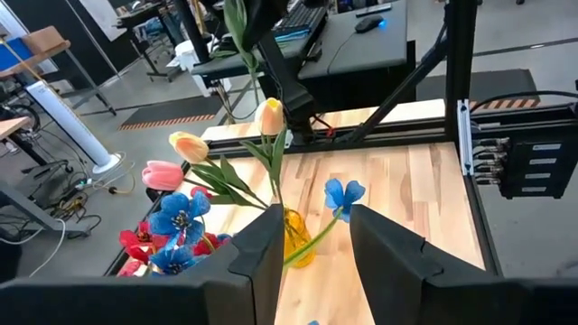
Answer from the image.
Copying the photo's arrangement of the pink tulip at (x=163, y=176) and the yellow vase onto a shelf, which side would the yellow vase occupy, left or right? Answer: right
With only the camera's flash lighting them and equally reflective surfaces, which should I tell someone will look dimmer, the cream tulip at (x=269, y=121) or the yellow vase? Answer: the yellow vase
Trimming the picture from its left side, which would disappear sooner: the leaf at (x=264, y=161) or the pink tulip at (x=163, y=176)? Answer: the pink tulip
Cropping slivers off the image's upper edge, which object is lost sooner, the leaf or the yellow vase? Answer: the leaf
